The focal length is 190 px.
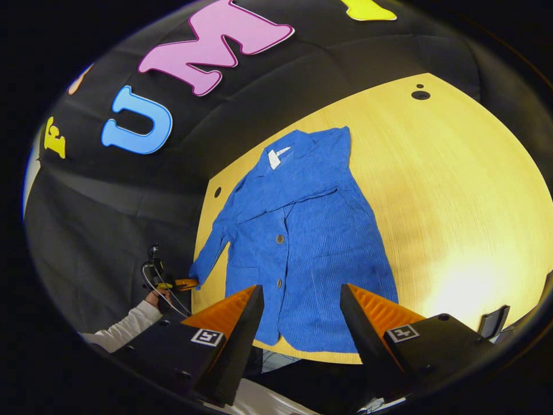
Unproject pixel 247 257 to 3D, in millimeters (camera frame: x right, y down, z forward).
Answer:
(-80, 152, 473)

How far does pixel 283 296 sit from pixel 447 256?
1.028 feet

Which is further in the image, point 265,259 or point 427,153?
point 265,259

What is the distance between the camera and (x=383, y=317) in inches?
2.98

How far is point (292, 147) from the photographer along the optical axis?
538mm

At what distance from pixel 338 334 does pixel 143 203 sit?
1181 mm

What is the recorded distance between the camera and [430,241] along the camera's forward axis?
0.202 meters

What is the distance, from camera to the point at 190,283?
61.2 cm

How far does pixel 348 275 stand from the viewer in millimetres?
268

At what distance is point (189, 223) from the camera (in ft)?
3.833

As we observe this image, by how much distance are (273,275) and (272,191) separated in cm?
25.8

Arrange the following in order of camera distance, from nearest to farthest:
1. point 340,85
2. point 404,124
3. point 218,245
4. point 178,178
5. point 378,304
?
point 378,304, point 404,124, point 340,85, point 218,245, point 178,178

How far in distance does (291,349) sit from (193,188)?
97.4cm

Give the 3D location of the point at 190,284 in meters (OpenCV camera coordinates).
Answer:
(-0.345, 0.335, 0.608)

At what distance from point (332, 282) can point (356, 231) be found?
109mm

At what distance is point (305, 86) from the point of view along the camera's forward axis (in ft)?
1.451

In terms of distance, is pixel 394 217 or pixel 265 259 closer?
pixel 394 217

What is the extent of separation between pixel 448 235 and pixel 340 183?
237 millimetres

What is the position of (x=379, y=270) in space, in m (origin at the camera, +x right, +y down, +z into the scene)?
(0.157, 0.111, 0.237)

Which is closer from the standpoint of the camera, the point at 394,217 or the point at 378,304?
the point at 378,304

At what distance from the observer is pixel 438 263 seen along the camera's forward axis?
0.584ft

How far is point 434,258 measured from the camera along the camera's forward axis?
186 mm

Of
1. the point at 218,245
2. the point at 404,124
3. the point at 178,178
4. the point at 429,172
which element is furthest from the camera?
the point at 178,178
